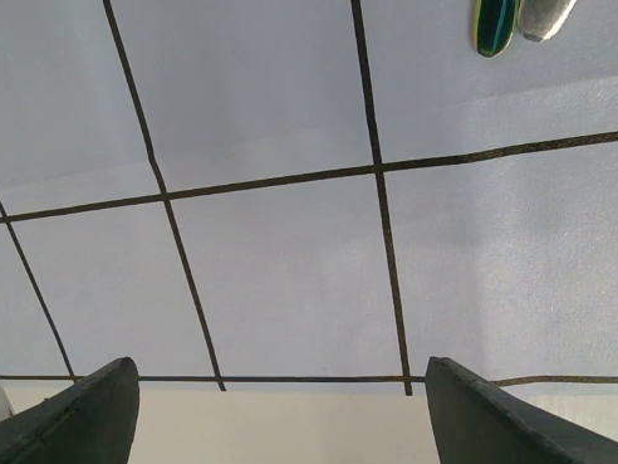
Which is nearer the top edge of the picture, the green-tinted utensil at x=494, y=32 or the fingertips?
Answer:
The green-tinted utensil at x=494, y=32
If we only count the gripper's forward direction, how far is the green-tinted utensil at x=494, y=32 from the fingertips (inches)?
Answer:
2.8 in
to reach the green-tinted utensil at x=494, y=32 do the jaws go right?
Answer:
Yep
